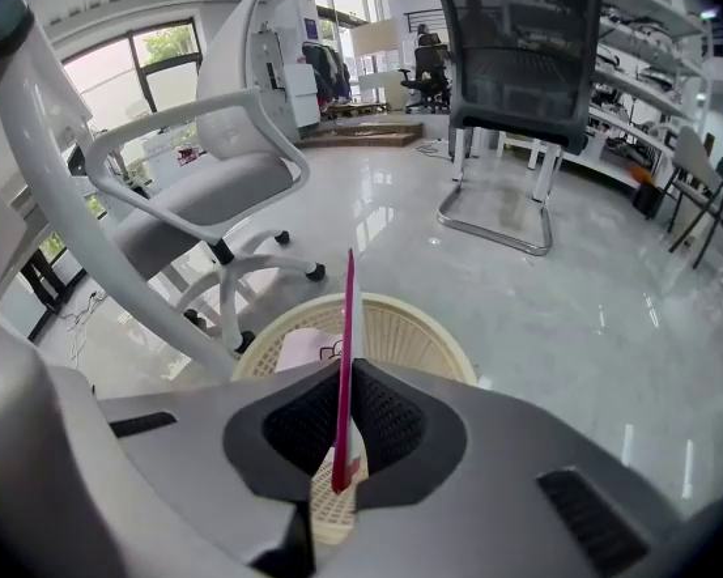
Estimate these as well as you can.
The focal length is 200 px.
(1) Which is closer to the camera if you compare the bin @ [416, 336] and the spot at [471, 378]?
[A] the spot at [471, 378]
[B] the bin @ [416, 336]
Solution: A
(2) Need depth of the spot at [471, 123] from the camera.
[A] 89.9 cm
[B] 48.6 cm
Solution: B
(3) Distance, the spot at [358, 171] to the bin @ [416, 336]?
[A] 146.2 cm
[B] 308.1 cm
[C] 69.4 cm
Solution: A
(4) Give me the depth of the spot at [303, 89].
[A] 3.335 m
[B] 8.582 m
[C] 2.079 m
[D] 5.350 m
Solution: C
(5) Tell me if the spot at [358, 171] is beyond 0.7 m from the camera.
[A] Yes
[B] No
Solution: A
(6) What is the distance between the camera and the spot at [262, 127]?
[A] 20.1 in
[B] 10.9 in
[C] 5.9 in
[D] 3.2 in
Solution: B
